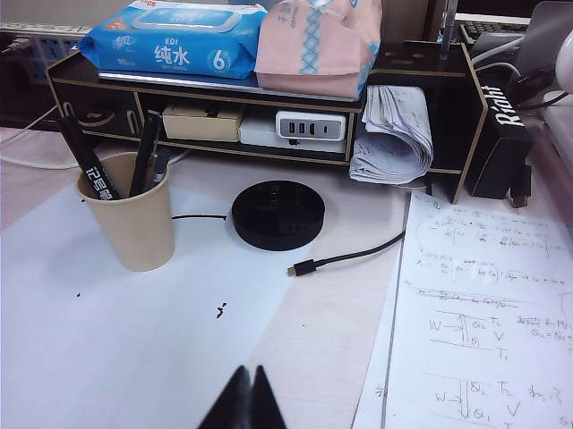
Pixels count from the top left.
Operator: Please estimate how far the handwritten paper sheet at (483, 313) lies from the pink tissue pack at (320, 44). (in cm)
Robot: 29.1 cm.
Operator: Estimate depth: the pink tissue pack at (320, 44). (in cm)
Robot: 40.0 cm.
Operator: How far is the handwritten paper sheet at (483, 313) from me, looking through this camera, in cm?
Robot: 35.3 cm.
Operator: how far behind the point at (6, 371), depth-wise, is the point at (3, 238), in cm?
Robot: 11.4 cm.
Operator: Which is closer to where the photo was taken from, the point at (465, 323) or the point at (116, 14)?
Robot: The point at (465, 323).
Operator: Distance of the point at (482, 21) relative to the point at (465, 323), in cm?
Robot: 58.6 cm.
